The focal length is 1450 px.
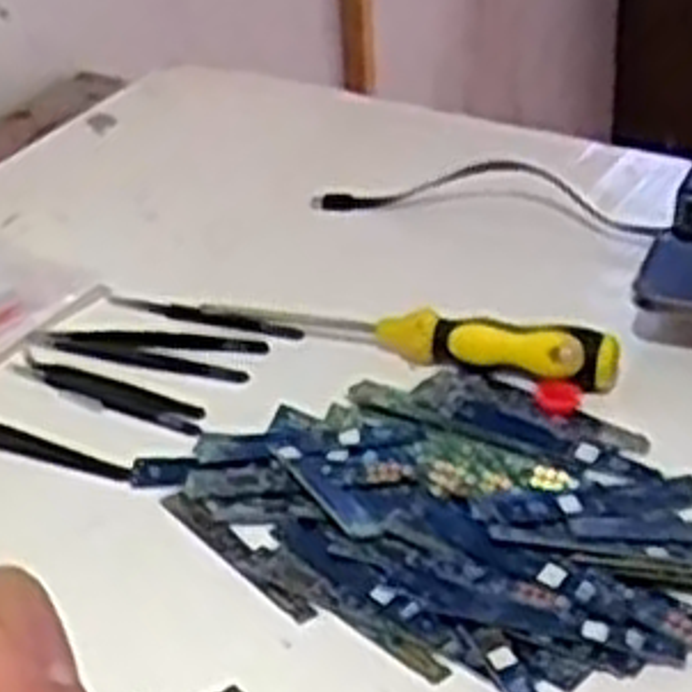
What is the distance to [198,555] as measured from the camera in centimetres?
59.4

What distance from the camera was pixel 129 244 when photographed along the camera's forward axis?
32.53 inches

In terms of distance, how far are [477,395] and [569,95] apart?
120.8 cm

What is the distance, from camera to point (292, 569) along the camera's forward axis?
57.8 centimetres

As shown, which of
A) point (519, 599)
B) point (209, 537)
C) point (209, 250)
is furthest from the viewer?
point (209, 250)

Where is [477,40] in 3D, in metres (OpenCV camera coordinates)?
(0.146, -0.337, 1.644)

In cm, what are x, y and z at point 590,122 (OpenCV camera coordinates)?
(31.4, -28.5, 190.1)

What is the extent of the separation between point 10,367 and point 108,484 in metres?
0.111

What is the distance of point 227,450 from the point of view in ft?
2.085

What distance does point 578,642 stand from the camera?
0.535 m

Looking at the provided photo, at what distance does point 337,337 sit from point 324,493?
128 millimetres

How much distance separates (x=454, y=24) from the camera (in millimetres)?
1611

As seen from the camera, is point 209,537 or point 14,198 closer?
point 209,537

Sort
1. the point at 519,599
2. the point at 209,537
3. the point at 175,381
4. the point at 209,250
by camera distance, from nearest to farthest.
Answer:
the point at 519,599 < the point at 209,537 < the point at 175,381 < the point at 209,250

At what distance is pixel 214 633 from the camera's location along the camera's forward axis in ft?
1.820

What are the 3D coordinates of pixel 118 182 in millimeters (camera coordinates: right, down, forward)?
(-138, -98, 887)

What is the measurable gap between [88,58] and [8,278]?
402 millimetres

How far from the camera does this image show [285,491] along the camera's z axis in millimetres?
613

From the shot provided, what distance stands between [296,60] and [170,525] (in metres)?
0.786

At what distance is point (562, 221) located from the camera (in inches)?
32.10

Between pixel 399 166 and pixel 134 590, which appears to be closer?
pixel 134 590

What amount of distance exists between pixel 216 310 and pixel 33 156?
236 mm

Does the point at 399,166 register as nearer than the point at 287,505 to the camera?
No
